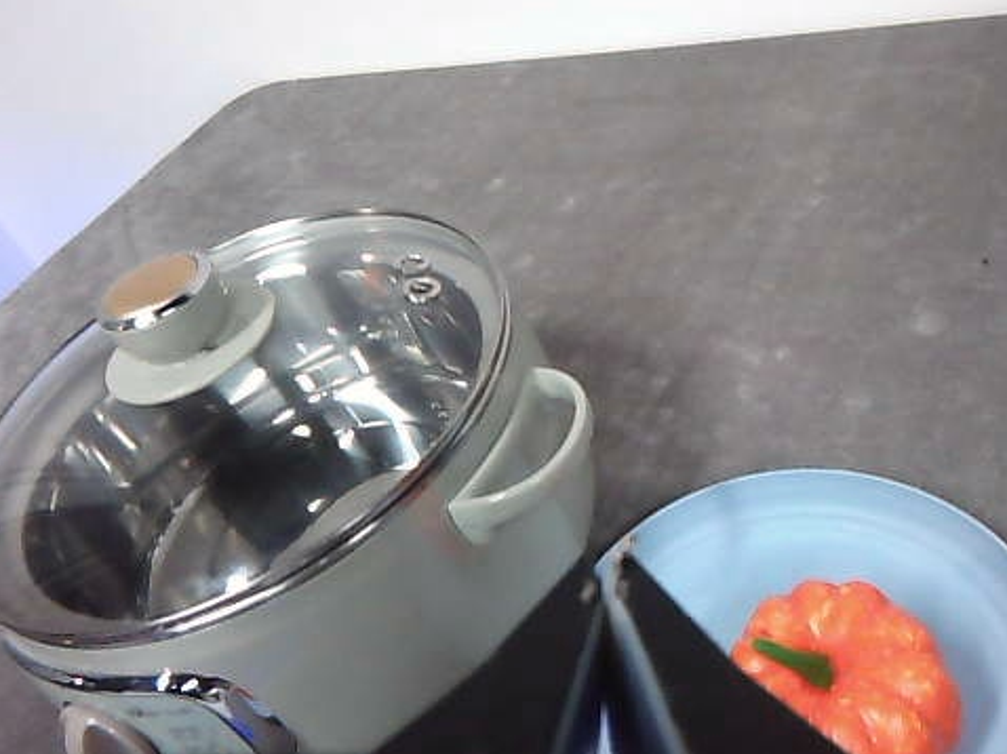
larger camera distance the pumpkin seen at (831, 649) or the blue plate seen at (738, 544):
blue plate
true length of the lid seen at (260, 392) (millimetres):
233
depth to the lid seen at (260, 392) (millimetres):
478
